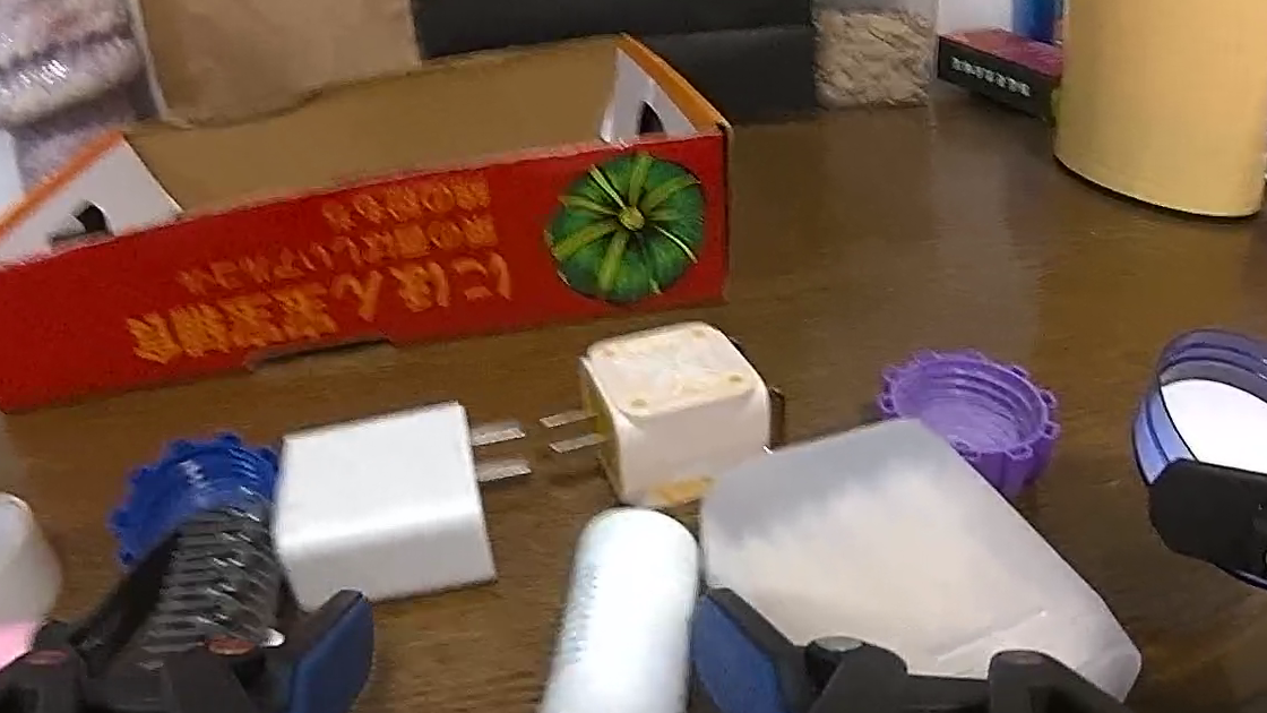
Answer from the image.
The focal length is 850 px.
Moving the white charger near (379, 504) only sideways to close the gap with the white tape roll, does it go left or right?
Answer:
left
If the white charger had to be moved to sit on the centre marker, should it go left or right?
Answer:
right
